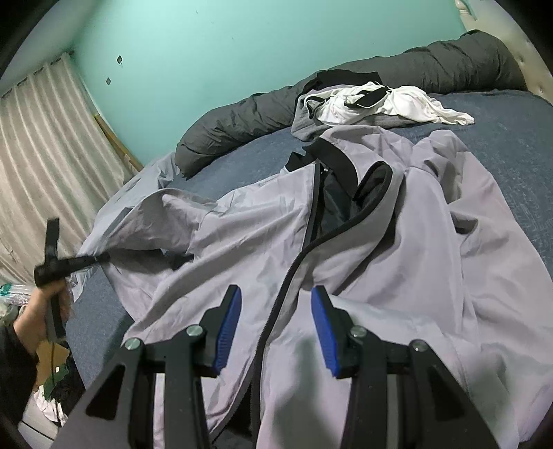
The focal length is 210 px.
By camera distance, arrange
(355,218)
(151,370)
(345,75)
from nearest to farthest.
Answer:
(151,370), (355,218), (345,75)

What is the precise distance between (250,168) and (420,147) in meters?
0.497

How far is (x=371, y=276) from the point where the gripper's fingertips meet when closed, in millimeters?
100

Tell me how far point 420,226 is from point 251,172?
501mm

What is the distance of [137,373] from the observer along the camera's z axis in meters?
0.050

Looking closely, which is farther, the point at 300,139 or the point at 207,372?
the point at 300,139

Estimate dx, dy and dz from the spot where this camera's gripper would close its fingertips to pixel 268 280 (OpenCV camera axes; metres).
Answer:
(-0.012, 0.017, 0.132)

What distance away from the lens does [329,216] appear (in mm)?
275

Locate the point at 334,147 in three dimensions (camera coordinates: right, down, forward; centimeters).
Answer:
(9.6, -15.1, 32.4)

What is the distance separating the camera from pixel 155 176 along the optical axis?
1.092 meters

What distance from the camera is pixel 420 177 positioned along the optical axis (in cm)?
17.1

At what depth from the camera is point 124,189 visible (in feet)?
3.962

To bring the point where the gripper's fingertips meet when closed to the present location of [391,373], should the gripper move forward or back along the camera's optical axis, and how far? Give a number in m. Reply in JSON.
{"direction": "back", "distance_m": 0.067}

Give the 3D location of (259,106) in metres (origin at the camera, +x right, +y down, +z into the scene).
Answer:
(-0.074, -0.549, 0.763)

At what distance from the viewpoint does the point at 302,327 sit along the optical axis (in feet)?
0.575

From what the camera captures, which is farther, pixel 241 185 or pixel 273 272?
pixel 241 185

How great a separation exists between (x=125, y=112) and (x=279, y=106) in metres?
1.406

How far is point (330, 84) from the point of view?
55.8cm

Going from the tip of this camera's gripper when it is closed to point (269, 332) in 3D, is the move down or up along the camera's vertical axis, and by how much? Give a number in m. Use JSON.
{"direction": "down", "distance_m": 0.052}

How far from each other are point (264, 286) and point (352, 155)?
246 mm

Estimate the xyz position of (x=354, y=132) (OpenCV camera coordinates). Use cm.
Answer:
(13.0, -17.7, 30.9)

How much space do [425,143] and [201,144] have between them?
0.886 metres

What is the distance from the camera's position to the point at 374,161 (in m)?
0.293

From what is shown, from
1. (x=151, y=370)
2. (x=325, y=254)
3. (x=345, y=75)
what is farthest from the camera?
(x=345, y=75)

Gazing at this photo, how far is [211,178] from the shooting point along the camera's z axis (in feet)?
2.417

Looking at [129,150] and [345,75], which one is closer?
[345,75]

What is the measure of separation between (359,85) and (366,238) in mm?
628
